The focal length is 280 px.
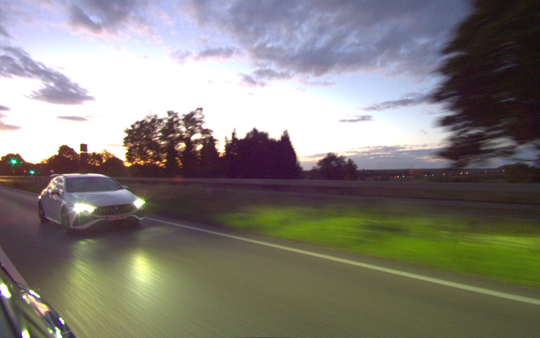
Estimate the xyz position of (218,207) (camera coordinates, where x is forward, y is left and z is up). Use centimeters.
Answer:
(890, 149, -122)

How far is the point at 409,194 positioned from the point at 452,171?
14.5 m

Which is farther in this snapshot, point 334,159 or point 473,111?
point 334,159

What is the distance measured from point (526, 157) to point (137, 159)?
43011 millimetres

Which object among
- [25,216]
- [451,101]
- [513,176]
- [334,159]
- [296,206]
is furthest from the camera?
[513,176]

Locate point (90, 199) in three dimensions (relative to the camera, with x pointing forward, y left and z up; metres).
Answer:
(8.13, 5.08, -0.89)

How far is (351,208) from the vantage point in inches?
265

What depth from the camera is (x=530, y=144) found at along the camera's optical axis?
1871 cm

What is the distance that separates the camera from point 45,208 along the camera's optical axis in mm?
8427

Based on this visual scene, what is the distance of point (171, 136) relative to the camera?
42.1 m

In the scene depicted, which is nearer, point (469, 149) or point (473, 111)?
point (473, 111)

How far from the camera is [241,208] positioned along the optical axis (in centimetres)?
857

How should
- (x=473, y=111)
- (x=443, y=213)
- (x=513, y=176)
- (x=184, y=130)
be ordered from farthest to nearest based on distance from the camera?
1. (x=513, y=176)
2. (x=184, y=130)
3. (x=473, y=111)
4. (x=443, y=213)

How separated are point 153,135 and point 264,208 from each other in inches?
1569

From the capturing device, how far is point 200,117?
1525 inches

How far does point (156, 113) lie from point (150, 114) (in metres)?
0.92

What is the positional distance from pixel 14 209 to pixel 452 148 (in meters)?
23.4

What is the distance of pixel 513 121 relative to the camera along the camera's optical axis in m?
16.6

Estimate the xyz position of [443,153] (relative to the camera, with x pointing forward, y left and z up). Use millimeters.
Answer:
(17994, -11377, 904)

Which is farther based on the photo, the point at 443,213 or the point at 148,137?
the point at 148,137

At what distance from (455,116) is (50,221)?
19758mm

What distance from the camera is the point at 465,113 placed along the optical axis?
16.2 m

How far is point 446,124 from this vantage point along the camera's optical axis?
56.4ft
